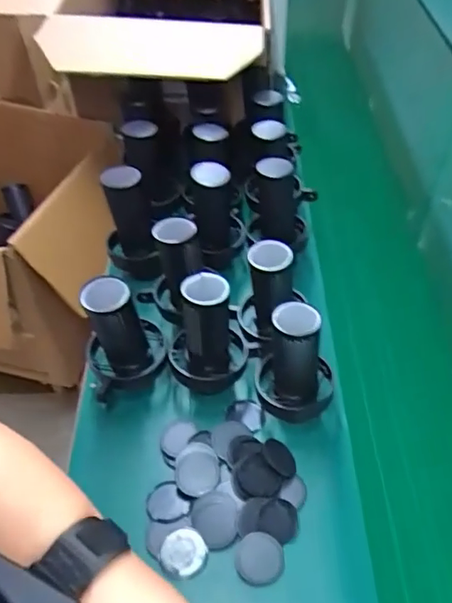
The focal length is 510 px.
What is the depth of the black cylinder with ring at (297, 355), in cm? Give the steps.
Opposite edges: (280, 304), (303, 422)
Actual size ~ 14.4 cm
Size in pixels = sqrt((303 - 280)**2 + (422 - 304)**2) = 120 px
Depth = focal length * actual size / size in pixels = 510 * 14.4 / 120 = 61.2 cm
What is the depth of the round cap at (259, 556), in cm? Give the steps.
Opposite edges: (259, 531), (259, 587)
Actual size ~ 6.0 cm
Size in pixels = 587 - 531 = 56 px
Depth = focal length * actual size / size in pixels = 510 * 6.0 / 56 = 54.6 cm
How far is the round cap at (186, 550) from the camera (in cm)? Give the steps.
Opposite edges: (184, 527), (184, 579)
Actual size ~ 5.7 cm
Size in pixels = 579 - 527 = 52 px
Depth = focal length * actual size / size in pixels = 510 * 5.7 / 52 = 55.9 cm
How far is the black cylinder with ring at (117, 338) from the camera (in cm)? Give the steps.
Opposite edges: (108, 275), (135, 390)
Actual size ~ 14.4 cm
Size in pixels = sqrt((135 - 108)**2 + (390 - 275)**2) = 118 px
Depth = focal length * actual size / size in pixels = 510 * 14.4 / 118 = 62.2 cm
